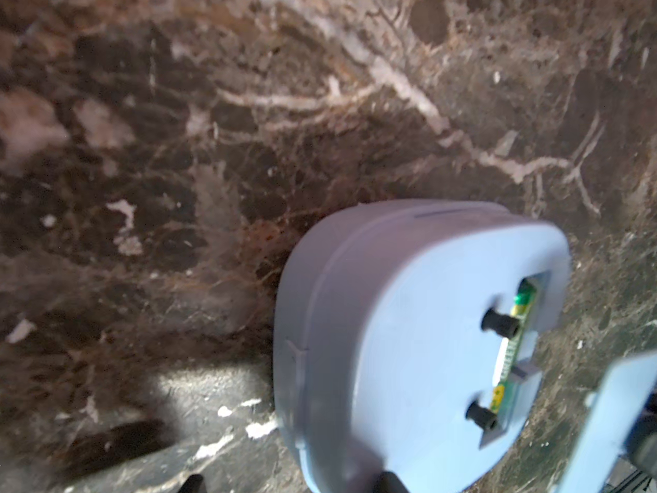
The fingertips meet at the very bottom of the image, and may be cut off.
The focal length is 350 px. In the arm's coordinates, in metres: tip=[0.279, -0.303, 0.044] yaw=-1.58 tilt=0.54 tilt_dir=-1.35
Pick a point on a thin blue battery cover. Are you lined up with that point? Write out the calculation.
Thin blue battery cover: at (608, 428)
Going straight down, the gripper lands at: (246, 427)
Error right in the image: about 0.078 m
Error up in the image: about 0.016 m
Image right, in the arm's axes = (cos(yaw), sin(yaw)) = (cos(-1.58), sin(-1.58)) = (-0.009, -1.000)
Image up, in the arm's axes = (-sin(yaw), cos(yaw)) = (1.000, -0.009)
Move = error right * image right + error up * image up = 0.078 * (-0.009, -1.000) + 0.016 * (1.000, -0.009) = (0.015, -0.078) m
New position = tip + move = (0.279, -0.303) + (0.015, -0.078) = (0.294, -0.381) m
Distance to move = sqrt(0.015^2 + (-0.078)^2) = 0.079 m
Lined up (within 0.02 m)? 0.079 >= 0.02, so no
